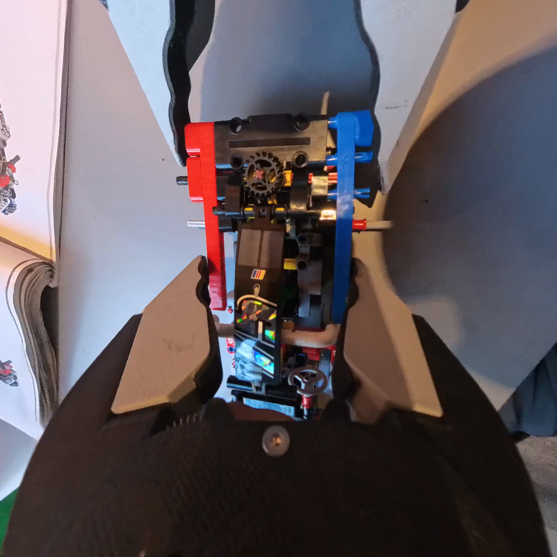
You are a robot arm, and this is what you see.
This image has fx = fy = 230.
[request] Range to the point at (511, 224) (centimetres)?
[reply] Close to 13.9 cm.
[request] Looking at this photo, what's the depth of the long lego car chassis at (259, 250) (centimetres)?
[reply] Around 11.3 cm.
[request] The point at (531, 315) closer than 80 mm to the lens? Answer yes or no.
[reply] no
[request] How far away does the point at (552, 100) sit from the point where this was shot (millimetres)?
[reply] Roughly 121 mm.
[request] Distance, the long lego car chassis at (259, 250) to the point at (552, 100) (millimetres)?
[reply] 170 mm or so.
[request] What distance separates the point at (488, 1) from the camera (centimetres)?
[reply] Maybe 11.6 cm.
